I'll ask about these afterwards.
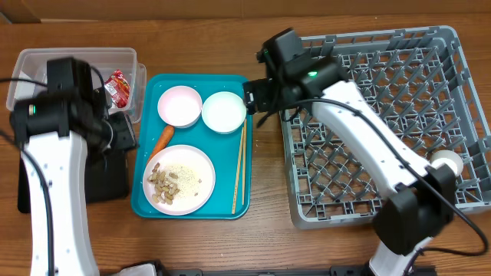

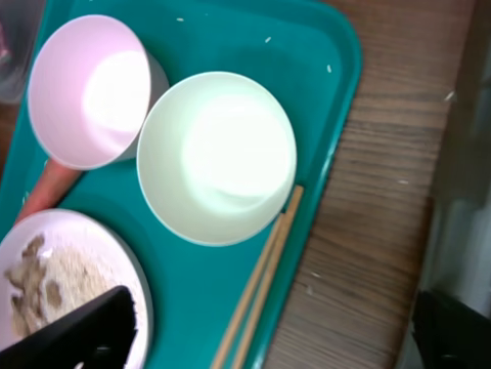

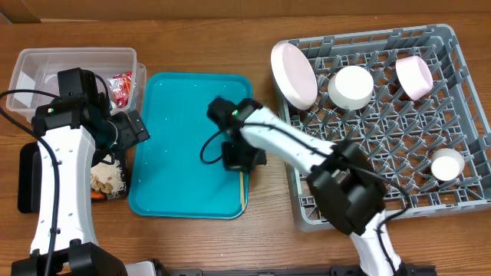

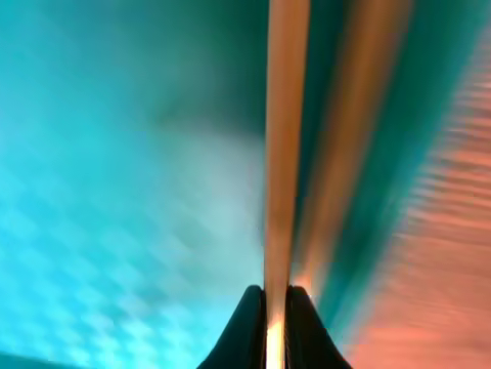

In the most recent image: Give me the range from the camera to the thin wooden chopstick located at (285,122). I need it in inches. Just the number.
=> 3.2
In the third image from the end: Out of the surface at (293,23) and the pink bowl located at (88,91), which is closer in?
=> surface at (293,23)
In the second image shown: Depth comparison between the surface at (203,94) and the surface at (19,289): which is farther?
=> surface at (19,289)
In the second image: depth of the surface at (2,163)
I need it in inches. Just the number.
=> 14.8
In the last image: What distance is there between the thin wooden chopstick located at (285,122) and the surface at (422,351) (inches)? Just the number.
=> 4.3
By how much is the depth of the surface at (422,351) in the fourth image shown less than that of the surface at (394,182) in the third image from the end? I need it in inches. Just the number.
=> 4.4
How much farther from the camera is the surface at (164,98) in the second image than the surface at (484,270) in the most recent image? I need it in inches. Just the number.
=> 5.9
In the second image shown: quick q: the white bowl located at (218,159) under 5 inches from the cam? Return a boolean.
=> false
